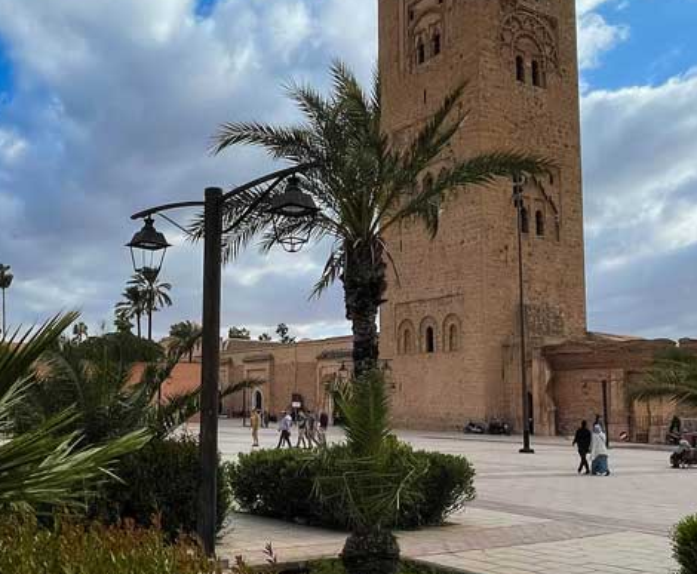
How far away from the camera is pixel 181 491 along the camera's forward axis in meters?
9.29

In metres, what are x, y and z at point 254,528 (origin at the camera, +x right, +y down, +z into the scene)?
(-1.21, 3.05, 10.88)

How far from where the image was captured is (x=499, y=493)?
1514 cm

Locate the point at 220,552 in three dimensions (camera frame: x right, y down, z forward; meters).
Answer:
(-1.34, 2.74, 8.86)

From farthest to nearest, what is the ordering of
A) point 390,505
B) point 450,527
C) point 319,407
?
point 319,407
point 450,527
point 390,505

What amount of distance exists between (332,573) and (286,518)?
425cm

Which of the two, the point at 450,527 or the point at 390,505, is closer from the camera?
the point at 390,505

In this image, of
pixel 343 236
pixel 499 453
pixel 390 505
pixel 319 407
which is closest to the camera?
pixel 390 505

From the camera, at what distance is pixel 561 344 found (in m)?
34.6

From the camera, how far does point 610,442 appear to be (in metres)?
31.8

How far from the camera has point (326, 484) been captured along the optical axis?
24.4ft

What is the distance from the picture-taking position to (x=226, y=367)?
53531 mm

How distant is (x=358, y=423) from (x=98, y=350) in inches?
143

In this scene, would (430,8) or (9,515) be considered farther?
(430,8)

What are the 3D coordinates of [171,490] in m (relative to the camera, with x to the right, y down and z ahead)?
(-1.92, 2.19, 9.22)

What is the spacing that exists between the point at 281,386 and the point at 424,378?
15.8 metres

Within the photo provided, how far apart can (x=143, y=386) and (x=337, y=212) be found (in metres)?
4.86

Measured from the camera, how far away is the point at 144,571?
9.01 ft

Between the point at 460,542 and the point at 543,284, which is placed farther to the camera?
the point at 543,284

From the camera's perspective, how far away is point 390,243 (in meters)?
41.0

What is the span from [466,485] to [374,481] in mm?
4635

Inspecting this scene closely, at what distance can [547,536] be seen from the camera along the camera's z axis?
1018 centimetres

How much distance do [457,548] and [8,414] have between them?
6.50 m
